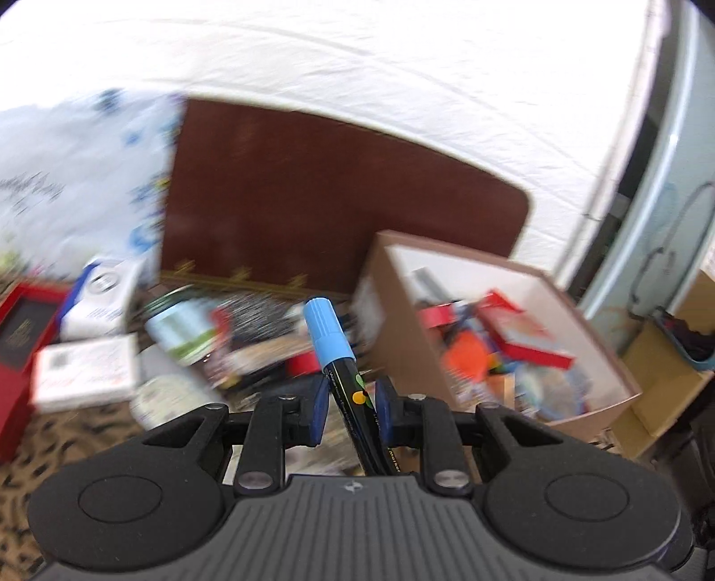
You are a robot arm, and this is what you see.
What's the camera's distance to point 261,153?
325 millimeters
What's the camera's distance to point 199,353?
267 millimeters
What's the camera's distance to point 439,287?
448 millimeters
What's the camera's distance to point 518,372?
328 millimeters
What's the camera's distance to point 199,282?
395 millimeters
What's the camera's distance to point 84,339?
261 millimeters
